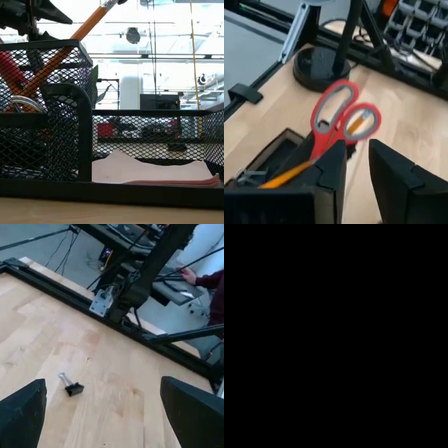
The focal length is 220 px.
[INFO] required lateral move for the tiny black clip at (72, 386): left
[INFO] forward gap from the jaw tips along the approach axis to the tiny black clip at (72, 386): 268 mm
[INFO] vertical error from the gripper axis to the tiny black clip at (72, 386), wrist view: 159 mm down
